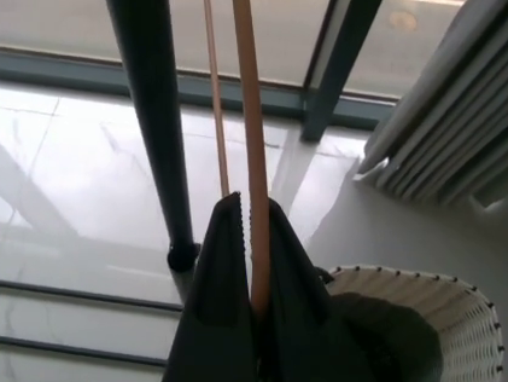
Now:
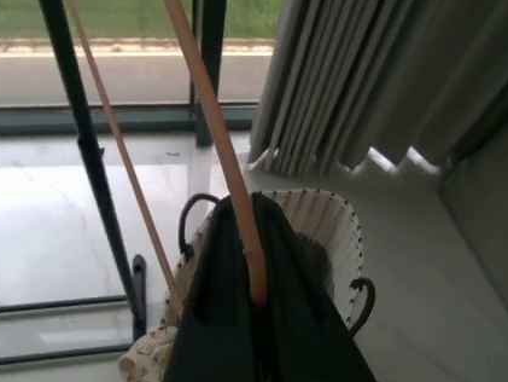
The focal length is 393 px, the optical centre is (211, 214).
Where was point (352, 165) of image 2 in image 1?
[489, 202]
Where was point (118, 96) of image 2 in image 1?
[229, 65]
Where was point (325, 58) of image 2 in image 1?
out of view
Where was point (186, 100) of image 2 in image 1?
[300, 83]
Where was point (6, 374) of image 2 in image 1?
[63, 359]
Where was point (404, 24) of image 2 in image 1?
out of view
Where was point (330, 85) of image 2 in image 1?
[502, 115]
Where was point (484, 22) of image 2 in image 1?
out of view
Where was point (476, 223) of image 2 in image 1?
out of view
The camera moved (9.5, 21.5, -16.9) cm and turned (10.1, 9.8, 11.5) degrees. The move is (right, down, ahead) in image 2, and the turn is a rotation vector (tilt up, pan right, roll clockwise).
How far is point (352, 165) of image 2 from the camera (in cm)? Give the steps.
Same point in image 1: (489, 202)
Lens distortion: small
Corrected for the turn = (489, 202) rotated by (-10.1, -9.8, -11.5) degrees = (398, 225)
Shift in y = 225 − 165 = 60 px
Pixels from centre = 225 − 214 = 11 px
Depth = (focal length × move down − pixels from centre × move ahead) / shift = (393 × 21.5 − 11 × (-16.9)) / 60 = (8449.5 − (-185.9)) / 60 = 8635.4 / 60 = 143.9 cm
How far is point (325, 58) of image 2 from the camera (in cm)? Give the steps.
Same point in image 1: out of view, so can't triangulate
Depth by eye ≈ 109.5 cm
